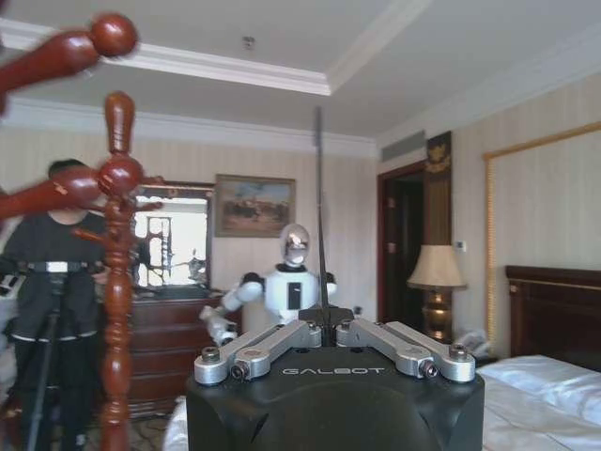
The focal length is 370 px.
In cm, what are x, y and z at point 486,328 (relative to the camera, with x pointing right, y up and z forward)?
(132.4, -70.0, 263.8)

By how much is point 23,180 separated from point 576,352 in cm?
411.3

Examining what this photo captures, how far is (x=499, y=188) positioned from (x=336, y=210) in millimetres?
1733

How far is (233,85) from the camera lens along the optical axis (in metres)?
2.723

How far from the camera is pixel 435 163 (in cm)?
318.9

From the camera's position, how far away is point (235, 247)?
3603 millimetres

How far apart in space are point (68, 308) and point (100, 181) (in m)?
1.879

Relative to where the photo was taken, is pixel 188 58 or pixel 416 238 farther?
pixel 416 238

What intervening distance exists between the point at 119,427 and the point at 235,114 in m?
2.809

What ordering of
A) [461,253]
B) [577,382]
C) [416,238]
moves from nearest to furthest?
[577,382]
[461,253]
[416,238]

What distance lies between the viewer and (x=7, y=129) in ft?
9.927

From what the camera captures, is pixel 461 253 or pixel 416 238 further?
pixel 416 238

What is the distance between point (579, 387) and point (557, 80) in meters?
1.718

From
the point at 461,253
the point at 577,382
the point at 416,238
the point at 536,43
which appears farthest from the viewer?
the point at 416,238

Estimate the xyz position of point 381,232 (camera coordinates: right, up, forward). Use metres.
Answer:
(0.862, -0.020, 4.020)

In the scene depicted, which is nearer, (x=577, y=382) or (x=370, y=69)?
(x=577, y=382)

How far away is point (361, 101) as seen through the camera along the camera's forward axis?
305.0cm

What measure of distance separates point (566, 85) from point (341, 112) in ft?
5.504

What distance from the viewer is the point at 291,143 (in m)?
3.838

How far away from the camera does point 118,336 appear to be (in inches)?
43.41

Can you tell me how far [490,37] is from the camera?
6.870 ft

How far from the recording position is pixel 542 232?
226.7cm

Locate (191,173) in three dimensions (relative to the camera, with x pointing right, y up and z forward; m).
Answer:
(-1.051, 0.542, 3.496)
